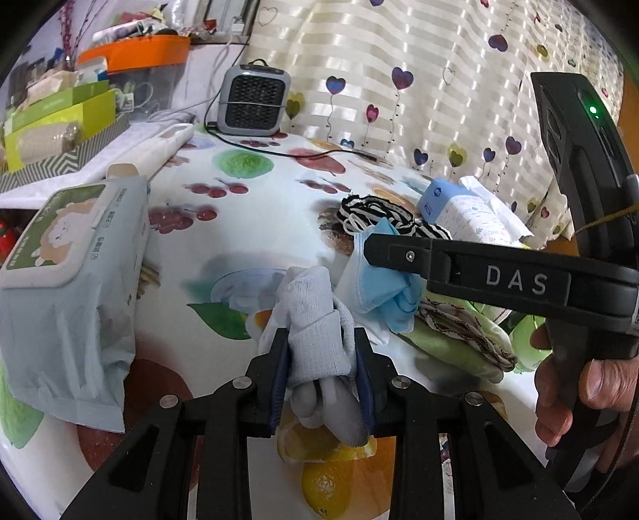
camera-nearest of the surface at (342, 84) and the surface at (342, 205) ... the surface at (342, 205)
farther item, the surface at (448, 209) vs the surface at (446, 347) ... the surface at (448, 209)
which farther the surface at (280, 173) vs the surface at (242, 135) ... the surface at (242, 135)
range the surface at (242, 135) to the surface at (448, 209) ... 35.9 cm
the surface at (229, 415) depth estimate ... 6.0 cm
